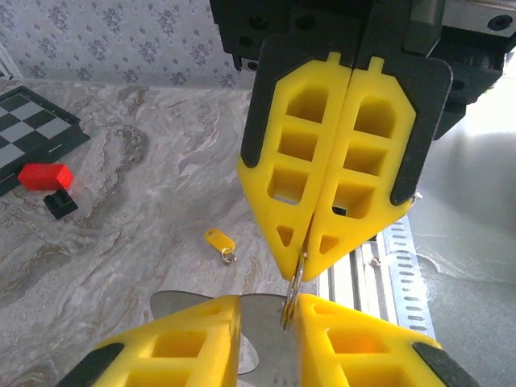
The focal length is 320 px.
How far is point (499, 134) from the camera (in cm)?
56.9
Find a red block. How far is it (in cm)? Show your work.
Pixel: (36, 176)
Opposite edges: (44, 189), (45, 163)
Span in the image = √((45 − 44)² + (189 − 163)²) = 26 px
Real span ≈ 3.9 cm
Depth = focal length × real span ÷ span in the image = 320 × 3.9 ÷ 26 = 48.0 cm
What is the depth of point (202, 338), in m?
0.070
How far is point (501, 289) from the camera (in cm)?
38.4
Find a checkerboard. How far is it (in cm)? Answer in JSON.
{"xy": [40, 132], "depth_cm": 50.4}
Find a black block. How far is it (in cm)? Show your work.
Pixel: (60, 201)
Opposite edges: (54, 193), (66, 214)
Span in the image = √((66 − 54)² + (214 − 193)²) = 24 px
Real span ≈ 3.5 cm
Depth = focal length × real span ÷ span in the image = 320 × 3.5 ÷ 24 = 46.7 cm
